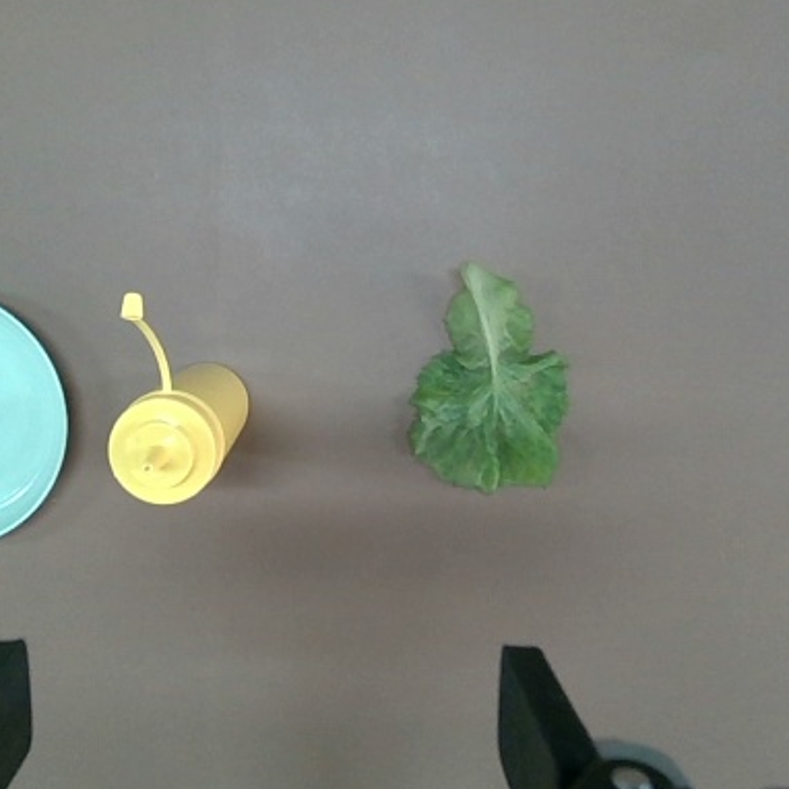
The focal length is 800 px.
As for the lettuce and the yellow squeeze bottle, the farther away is the lettuce.
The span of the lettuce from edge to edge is 107 mm.
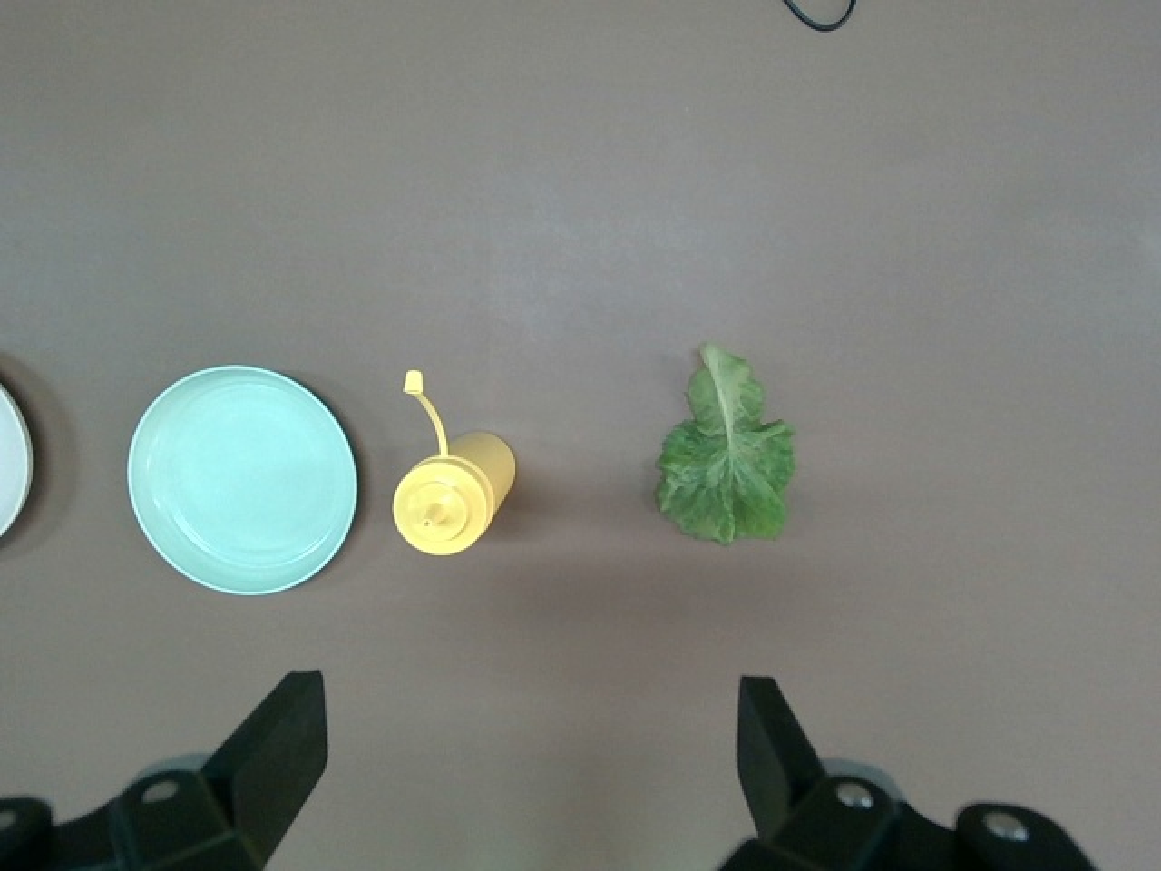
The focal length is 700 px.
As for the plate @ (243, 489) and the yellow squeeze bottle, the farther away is the plate.
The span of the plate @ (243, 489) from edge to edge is 195 mm.
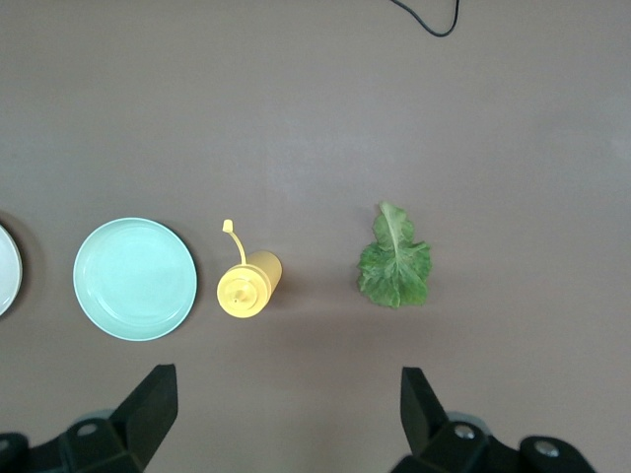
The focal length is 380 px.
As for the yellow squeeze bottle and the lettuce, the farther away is the lettuce.
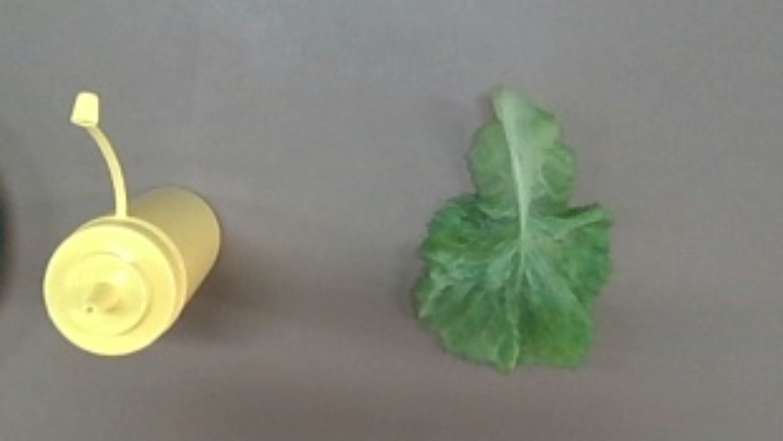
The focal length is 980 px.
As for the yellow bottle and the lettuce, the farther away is the lettuce.
